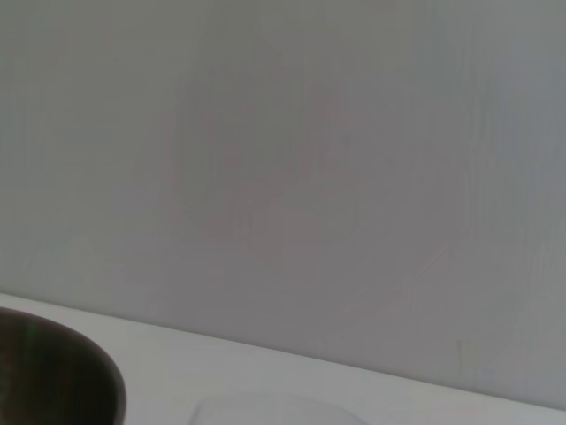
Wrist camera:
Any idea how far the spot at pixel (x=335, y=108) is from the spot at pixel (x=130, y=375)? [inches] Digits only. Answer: 10
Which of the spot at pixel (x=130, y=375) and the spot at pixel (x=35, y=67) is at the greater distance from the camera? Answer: spot at pixel (x=35, y=67)
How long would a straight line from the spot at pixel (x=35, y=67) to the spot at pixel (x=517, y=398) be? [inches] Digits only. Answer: 19
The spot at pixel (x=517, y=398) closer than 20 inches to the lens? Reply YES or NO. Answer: YES
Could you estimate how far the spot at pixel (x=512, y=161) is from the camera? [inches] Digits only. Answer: 15
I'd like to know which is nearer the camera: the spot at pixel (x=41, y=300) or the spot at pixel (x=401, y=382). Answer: spot at pixel (x=401, y=382)
